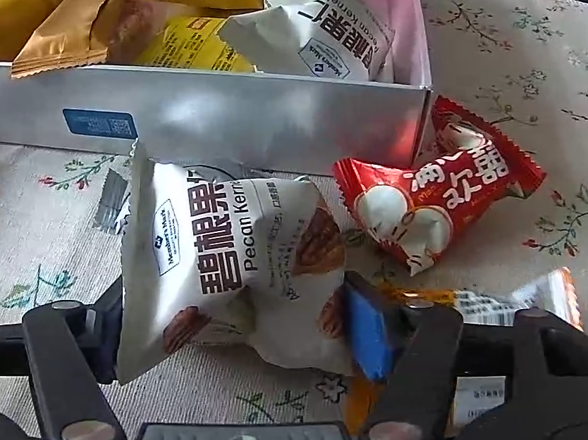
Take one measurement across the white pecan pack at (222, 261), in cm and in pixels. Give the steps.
Physical size ≈ 5.3 cm
Endpoints: (121, 264), (346, 259)
Apparent size = √((346 − 121)² + (264 − 259)²) = 225 px
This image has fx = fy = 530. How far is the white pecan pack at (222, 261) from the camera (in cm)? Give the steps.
Depth = focal length × physical size / apparent size = 530 × 5.3 / 225 = 12.5 cm
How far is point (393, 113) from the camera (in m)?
0.179
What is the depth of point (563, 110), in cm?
24.3
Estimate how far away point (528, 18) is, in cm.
31.1
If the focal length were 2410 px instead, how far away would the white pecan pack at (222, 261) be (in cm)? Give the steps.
Depth = focal length × physical size / apparent size = 2410 × 5.3 / 225 = 56.8 cm
